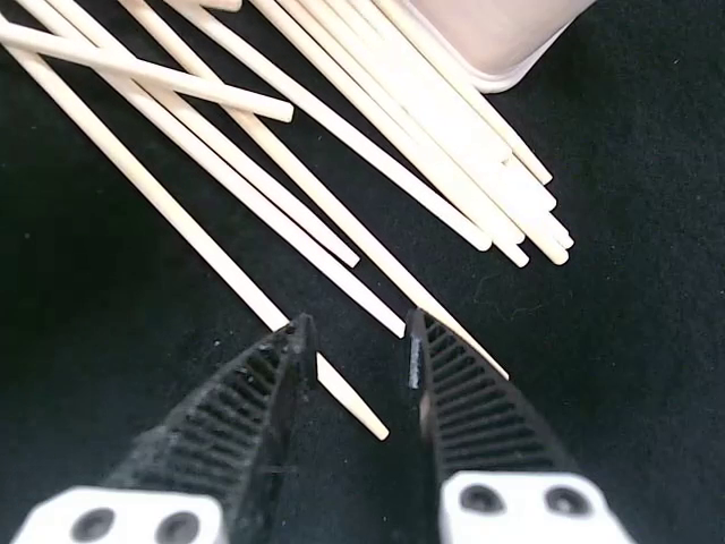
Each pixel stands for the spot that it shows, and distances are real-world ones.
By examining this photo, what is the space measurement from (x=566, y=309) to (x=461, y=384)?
0.093 meters

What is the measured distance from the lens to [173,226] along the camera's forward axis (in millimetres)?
157

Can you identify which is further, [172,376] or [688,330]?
[688,330]

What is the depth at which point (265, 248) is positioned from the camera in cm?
16.2

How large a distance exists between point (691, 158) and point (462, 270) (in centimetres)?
10.7

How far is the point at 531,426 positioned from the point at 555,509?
1.8 centimetres

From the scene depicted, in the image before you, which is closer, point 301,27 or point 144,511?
point 144,511

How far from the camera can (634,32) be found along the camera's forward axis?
203 mm

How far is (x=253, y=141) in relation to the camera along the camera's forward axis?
166mm

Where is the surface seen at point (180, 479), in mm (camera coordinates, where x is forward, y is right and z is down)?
(82, -28, 34)

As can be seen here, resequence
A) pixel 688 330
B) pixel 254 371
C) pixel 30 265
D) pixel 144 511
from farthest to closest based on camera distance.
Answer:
pixel 688 330, pixel 30 265, pixel 254 371, pixel 144 511

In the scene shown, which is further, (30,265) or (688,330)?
(688,330)

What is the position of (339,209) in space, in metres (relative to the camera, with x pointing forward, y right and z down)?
(0.167, -0.006, -0.018)

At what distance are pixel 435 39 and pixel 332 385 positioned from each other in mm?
122

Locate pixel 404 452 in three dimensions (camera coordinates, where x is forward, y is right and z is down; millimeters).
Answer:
(164, 16, 60)

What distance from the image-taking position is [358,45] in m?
0.174

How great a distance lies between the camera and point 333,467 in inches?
6.27

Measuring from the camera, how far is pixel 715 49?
0.210 m

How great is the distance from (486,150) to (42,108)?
0.464ft

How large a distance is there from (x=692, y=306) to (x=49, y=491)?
0.222m

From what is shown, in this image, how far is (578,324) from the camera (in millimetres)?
182

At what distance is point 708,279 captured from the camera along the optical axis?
196mm

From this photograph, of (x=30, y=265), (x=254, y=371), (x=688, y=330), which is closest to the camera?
(x=254, y=371)
